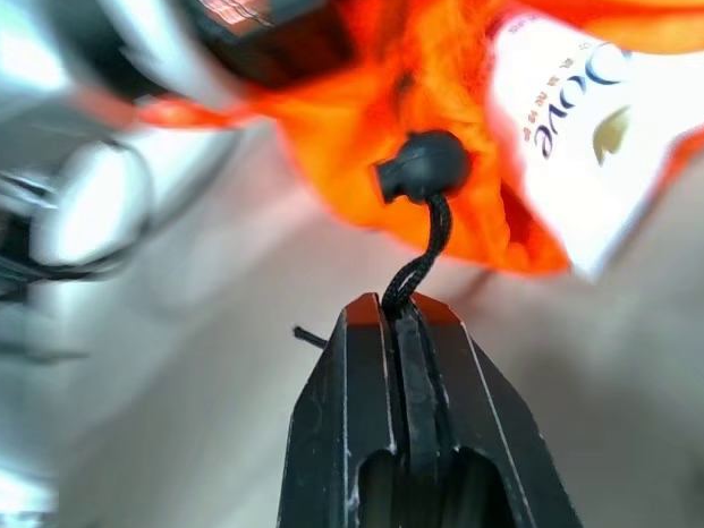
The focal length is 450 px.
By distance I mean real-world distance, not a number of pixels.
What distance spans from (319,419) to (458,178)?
0.056 metres

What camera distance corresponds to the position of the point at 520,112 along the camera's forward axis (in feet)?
0.376

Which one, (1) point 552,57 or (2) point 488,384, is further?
(1) point 552,57

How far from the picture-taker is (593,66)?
104 mm

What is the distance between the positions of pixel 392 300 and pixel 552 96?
0.067 metres

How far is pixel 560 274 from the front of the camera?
0.344 ft

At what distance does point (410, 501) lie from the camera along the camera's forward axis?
0.060 metres

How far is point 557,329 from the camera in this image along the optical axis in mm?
100

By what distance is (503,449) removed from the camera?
5.8cm

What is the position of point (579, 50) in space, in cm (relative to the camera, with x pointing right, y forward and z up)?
(5.4, 10.6, 5.1)

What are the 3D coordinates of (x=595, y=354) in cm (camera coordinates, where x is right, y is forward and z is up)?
(5.1, 9.3, -1.9)

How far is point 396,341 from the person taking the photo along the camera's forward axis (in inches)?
2.96

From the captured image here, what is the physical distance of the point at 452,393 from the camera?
0.064 m

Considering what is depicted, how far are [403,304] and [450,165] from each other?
0.030m

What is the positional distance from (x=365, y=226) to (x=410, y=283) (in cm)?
6.2

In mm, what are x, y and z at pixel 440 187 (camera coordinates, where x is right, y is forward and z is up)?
(18, 90, 15)

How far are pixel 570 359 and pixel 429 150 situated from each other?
0.053 m

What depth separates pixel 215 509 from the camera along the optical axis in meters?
0.125

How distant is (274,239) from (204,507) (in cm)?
9.5

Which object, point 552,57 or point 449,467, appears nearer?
point 449,467

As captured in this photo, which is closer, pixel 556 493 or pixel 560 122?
pixel 556 493
